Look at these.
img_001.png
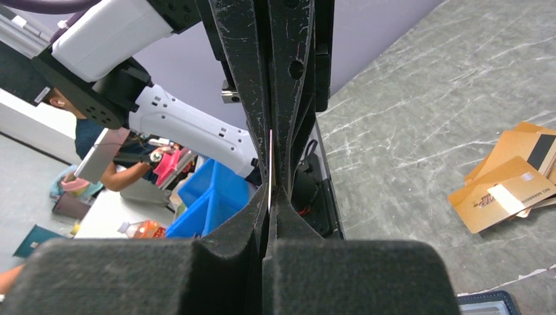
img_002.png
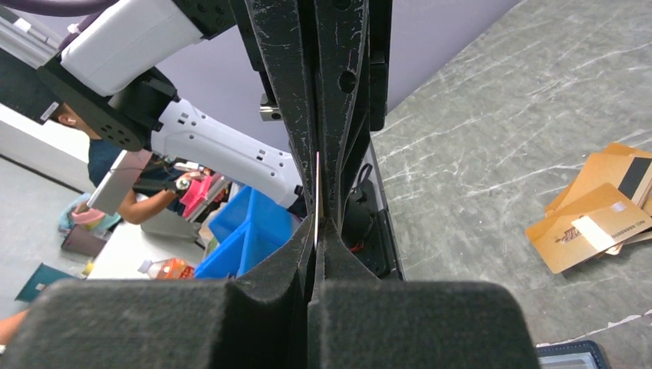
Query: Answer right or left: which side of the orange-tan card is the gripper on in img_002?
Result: left
